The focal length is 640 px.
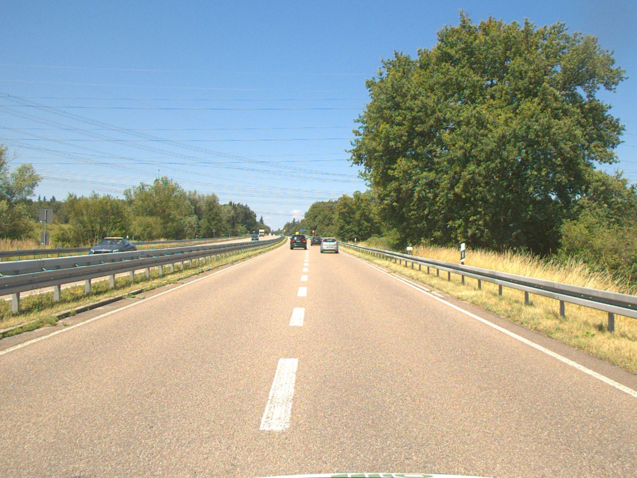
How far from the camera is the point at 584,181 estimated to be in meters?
36.5

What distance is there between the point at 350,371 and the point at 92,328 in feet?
18.1

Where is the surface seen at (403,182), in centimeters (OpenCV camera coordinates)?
(546, -347, 4107)

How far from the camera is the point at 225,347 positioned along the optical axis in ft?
29.6

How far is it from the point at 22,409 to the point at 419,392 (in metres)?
3.69

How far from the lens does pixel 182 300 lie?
52.0ft

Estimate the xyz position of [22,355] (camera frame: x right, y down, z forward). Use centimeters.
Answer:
(-380, 143, 846)

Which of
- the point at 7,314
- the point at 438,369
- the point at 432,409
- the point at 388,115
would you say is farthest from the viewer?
the point at 388,115

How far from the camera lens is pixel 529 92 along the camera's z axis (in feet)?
121

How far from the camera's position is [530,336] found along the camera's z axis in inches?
398

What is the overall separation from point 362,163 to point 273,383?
162 ft

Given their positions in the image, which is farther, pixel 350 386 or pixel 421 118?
pixel 421 118

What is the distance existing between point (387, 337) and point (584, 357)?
2.96 metres

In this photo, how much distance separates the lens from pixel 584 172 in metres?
36.3

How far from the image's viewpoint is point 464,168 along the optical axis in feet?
124

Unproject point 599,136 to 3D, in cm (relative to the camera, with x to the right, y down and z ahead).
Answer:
(1873, -650, 4205)

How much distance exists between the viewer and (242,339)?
9751 mm

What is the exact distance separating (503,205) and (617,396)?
31404mm

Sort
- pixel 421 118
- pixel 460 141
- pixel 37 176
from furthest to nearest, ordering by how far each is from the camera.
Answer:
1. pixel 37 176
2. pixel 421 118
3. pixel 460 141

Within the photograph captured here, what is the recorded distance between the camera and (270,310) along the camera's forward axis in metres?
13.6

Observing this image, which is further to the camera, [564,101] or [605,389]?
[564,101]

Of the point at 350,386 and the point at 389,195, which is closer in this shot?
the point at 350,386

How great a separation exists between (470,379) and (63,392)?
4.21 metres
